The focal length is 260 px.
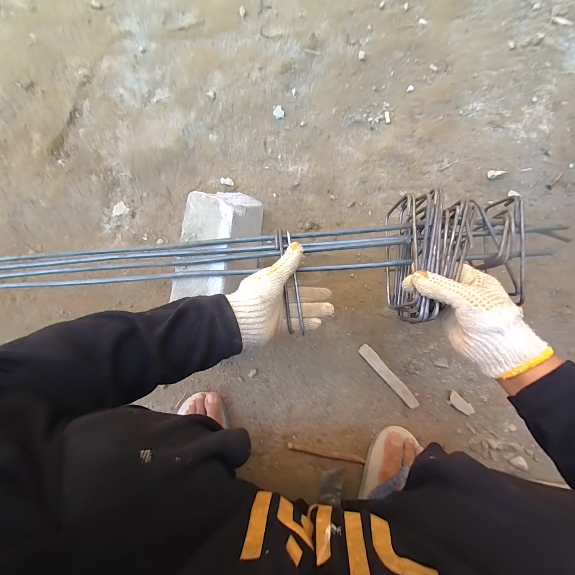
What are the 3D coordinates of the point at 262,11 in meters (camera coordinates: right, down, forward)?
(-0.071, -0.771, 0.718)

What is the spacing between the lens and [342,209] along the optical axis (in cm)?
59.6

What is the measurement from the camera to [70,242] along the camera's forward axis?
23.91 inches

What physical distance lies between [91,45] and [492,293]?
1.09m

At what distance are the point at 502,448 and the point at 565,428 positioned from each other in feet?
1.12

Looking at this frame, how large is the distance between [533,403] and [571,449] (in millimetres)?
37

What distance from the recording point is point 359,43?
689mm

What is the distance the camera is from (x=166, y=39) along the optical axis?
71.0 cm

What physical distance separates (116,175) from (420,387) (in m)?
0.82

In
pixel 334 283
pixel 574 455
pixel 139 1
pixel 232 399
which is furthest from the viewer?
pixel 139 1

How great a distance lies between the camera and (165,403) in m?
0.52

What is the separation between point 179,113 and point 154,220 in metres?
0.29

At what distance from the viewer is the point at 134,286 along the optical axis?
566mm

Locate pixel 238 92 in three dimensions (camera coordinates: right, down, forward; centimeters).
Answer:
(-12.6, -50.1, 66.1)

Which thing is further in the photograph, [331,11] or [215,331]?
[331,11]

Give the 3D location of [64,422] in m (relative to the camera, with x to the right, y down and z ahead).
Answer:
(-0.152, 0.092, 0.176)

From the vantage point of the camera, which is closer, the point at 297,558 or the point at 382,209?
the point at 297,558

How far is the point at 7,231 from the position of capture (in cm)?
60.5

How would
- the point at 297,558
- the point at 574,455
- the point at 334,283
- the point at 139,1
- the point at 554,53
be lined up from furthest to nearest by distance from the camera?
the point at 139,1
the point at 554,53
the point at 334,283
the point at 574,455
the point at 297,558

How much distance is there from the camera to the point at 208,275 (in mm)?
358

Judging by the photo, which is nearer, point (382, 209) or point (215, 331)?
point (215, 331)

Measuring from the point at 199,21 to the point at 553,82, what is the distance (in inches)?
37.00

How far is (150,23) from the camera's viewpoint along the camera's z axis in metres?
0.72
